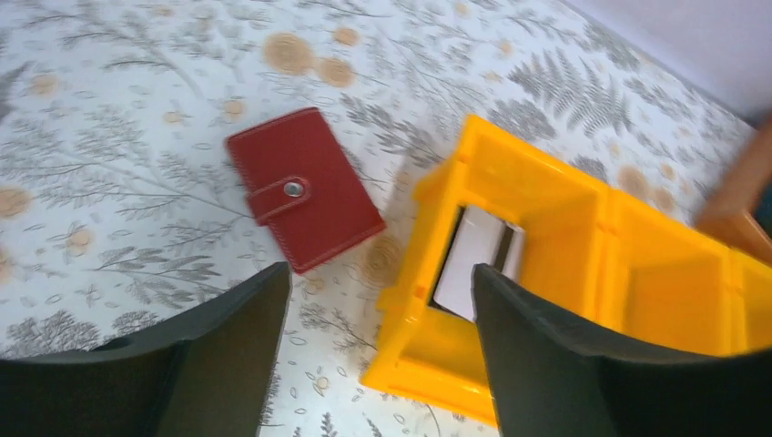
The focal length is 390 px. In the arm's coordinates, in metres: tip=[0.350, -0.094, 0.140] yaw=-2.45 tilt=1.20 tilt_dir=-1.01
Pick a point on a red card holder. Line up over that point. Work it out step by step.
Red card holder: at (309, 200)
Spot straight below the gripper: (323, 304)
Offset right in the picture ~ -0.016 m
Offset up in the picture ~ 0.067 m
Picture right, in the arm's axes = (cos(yaw), sin(yaw)) = (cos(-2.45), sin(-2.45)) = (-0.770, -0.638)
Picture up, in the arm's axes = (-sin(yaw), cos(yaw)) = (0.638, -0.770)
Move = offset right * picture right + offset up * picture up = -0.016 * (-0.770, -0.638) + 0.067 * (0.638, -0.770) = (0.055, -0.041) m
Goal = tip + move = (0.350, -0.094) + (0.055, -0.041) = (0.405, -0.135) m
Length of the move = sqrt(0.055**2 + (-0.041)**2) = 0.069 m
Already lined up (within 0.02 m)? 0.069 >= 0.02, so no
